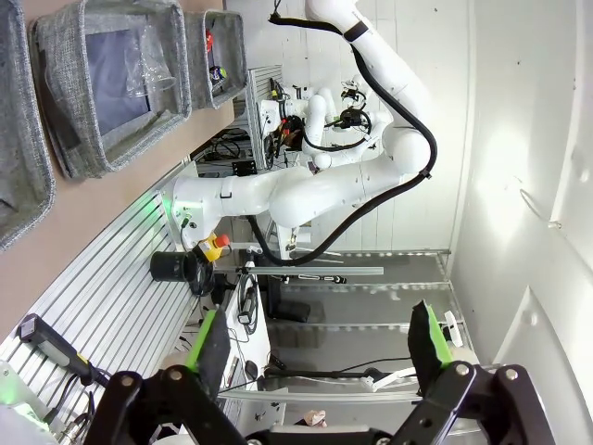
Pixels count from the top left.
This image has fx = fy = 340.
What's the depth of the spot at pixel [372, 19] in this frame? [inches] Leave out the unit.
117.1

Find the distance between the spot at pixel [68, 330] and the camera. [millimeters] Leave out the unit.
498

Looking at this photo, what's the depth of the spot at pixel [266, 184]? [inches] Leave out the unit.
35.3

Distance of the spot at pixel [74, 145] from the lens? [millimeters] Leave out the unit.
332

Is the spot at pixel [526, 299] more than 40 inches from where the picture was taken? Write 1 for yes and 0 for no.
1

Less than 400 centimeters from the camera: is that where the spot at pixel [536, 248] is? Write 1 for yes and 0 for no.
1

